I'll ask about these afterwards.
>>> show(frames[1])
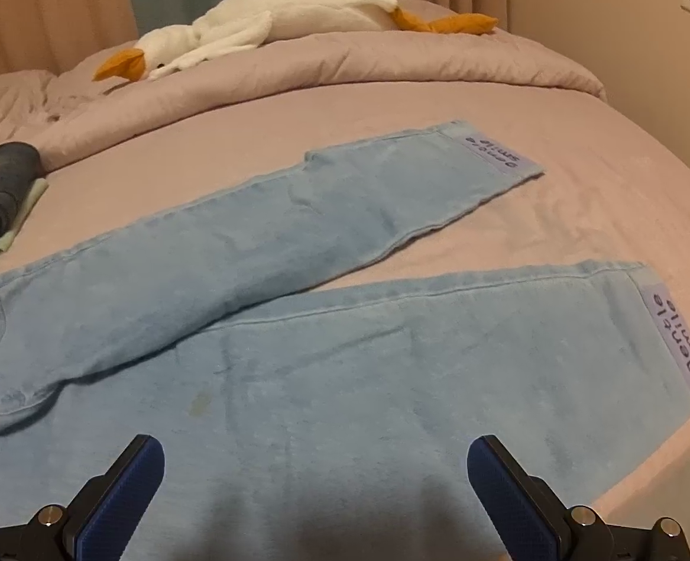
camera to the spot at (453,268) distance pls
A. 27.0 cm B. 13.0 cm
A.
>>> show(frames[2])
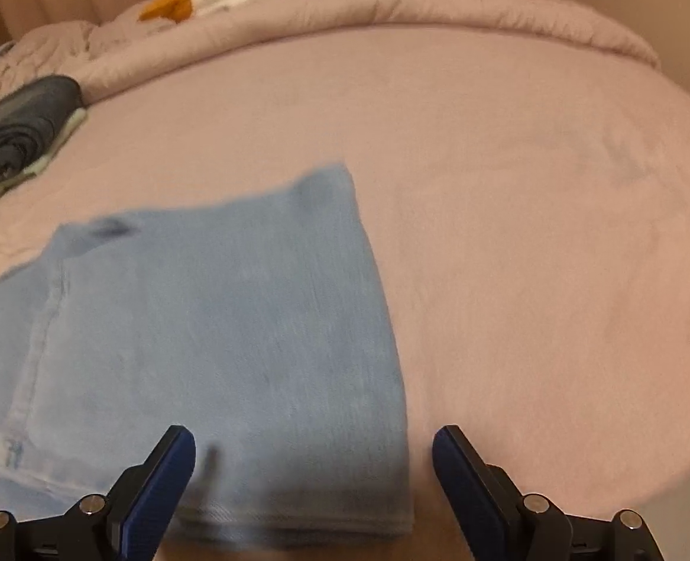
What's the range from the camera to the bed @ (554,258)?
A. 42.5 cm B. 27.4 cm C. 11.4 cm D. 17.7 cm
D.
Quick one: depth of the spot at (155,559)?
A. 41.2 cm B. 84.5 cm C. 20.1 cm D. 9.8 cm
D.
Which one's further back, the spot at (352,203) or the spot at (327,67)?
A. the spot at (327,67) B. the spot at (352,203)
A.
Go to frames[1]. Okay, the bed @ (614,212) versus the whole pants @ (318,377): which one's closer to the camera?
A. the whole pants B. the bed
A.
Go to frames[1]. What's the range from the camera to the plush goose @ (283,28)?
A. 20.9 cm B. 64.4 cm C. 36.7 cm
B.
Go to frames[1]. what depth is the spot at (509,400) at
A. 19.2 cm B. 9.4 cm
A.
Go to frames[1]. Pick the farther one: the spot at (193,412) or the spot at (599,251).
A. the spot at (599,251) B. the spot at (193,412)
A.
